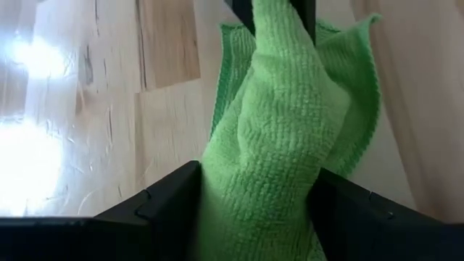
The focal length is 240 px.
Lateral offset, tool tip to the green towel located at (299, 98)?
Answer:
Right 0.5 in
